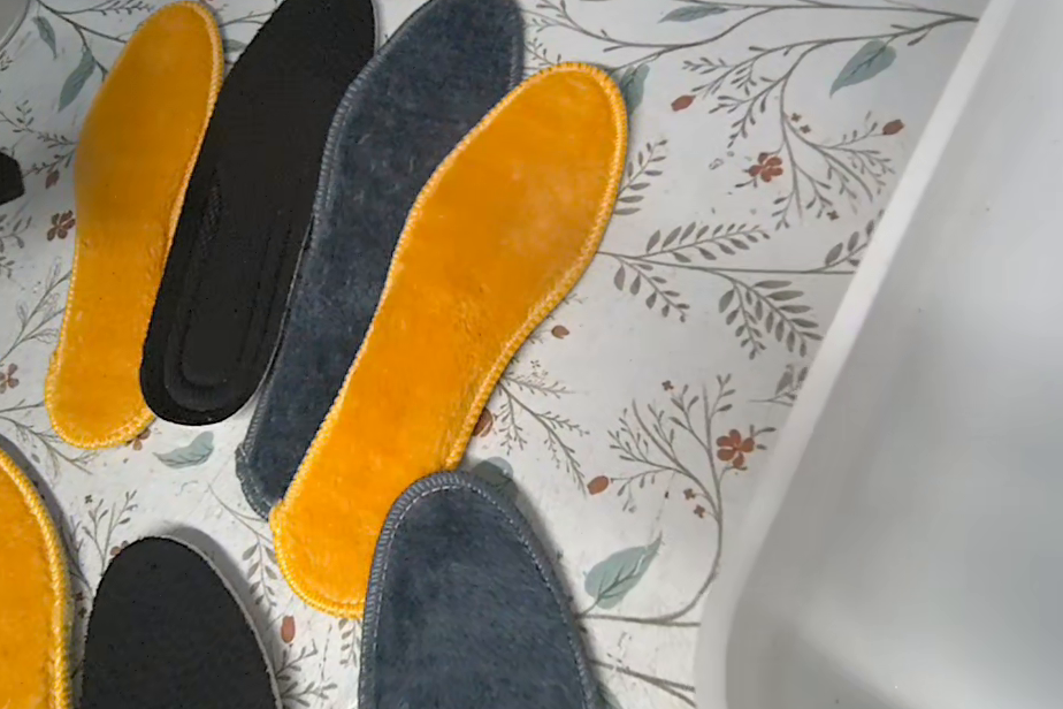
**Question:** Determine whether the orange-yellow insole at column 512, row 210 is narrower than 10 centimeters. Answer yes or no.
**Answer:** yes

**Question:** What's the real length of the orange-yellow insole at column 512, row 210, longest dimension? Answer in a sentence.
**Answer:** It's about 23.5 centimeters long.

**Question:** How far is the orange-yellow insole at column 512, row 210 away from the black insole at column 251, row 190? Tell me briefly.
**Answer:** About 13.2 centimeters.

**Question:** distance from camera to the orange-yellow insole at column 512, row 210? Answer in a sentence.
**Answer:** I'd say 32.5 centimeters.

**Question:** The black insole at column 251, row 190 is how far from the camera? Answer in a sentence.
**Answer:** The black insole at column 251, row 190 sits about 36.9 centimeters away.

